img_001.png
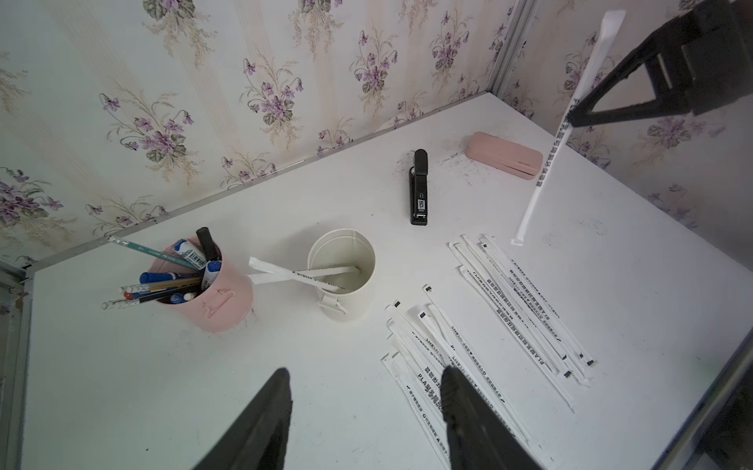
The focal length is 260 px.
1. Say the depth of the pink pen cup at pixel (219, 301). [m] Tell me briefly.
Looks like 0.354 metres.
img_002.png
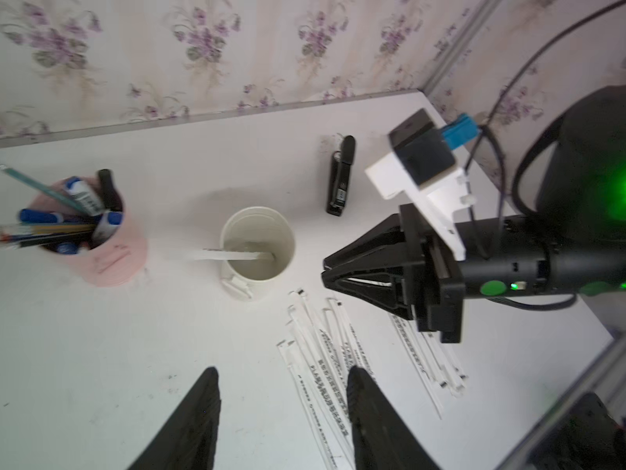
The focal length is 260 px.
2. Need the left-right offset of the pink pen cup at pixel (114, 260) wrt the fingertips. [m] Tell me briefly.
It comes to 0.205 metres left.
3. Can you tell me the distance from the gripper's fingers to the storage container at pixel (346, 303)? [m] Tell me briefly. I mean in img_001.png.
My estimate: 0.261 metres.
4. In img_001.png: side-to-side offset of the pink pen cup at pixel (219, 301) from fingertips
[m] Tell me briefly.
It comes to 0.204 metres left.
